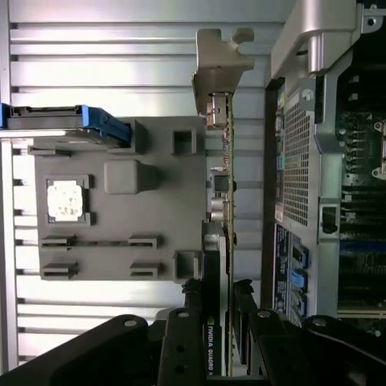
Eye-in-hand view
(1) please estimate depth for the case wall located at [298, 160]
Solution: Depth: 28.9 cm.
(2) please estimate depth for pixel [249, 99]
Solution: Depth: 39.9 cm.
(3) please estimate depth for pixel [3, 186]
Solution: Depth: 42.2 cm.
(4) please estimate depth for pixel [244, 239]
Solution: Depth: 40.9 cm.
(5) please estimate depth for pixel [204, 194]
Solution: Depth: 40.5 cm.
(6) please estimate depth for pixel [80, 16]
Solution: Depth: 40.4 cm.
